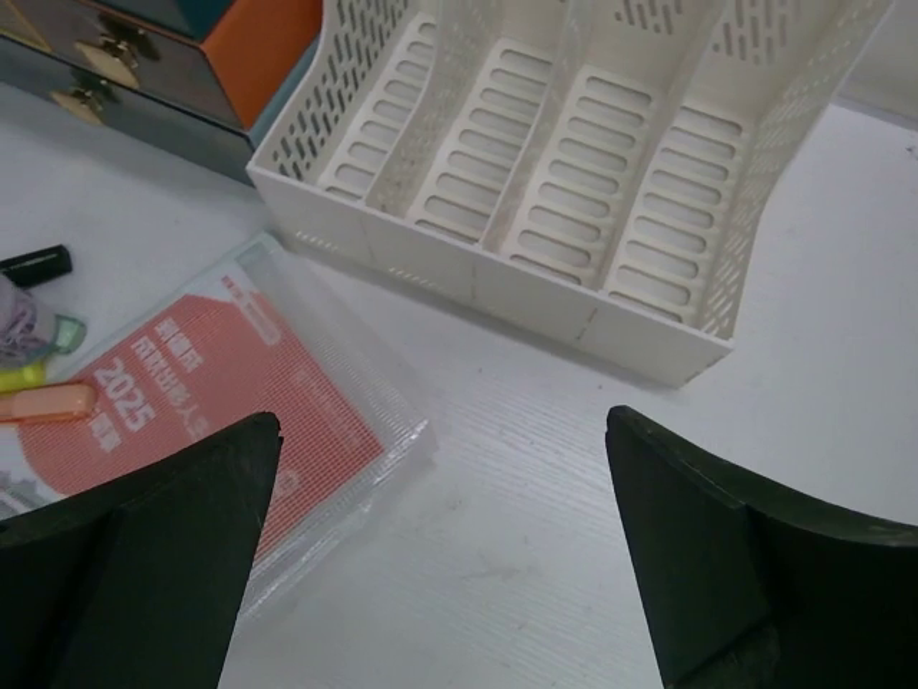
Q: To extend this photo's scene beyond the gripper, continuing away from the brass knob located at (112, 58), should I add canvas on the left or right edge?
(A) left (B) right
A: (B)
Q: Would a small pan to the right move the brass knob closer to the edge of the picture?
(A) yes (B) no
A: (A)
